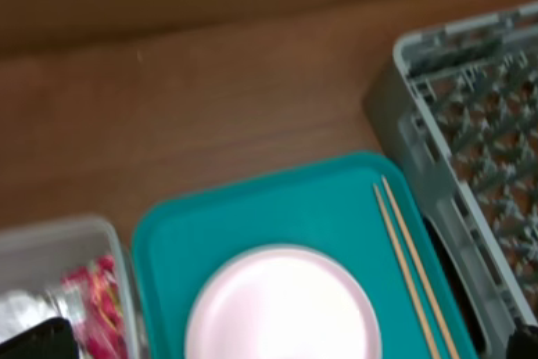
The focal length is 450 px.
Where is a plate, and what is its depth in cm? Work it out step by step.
Location: (282, 337)
Edge pixels: (186, 338), (380, 338)
Apparent span = 380 - 186 = 194 px
True span ≈ 18.6 cm
Distance from the camera = focal length · true span / apparent span = 450 · 18.6 / 194 = 43.1 cm
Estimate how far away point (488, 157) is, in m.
0.52
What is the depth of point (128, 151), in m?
0.50
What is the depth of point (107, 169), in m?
0.49
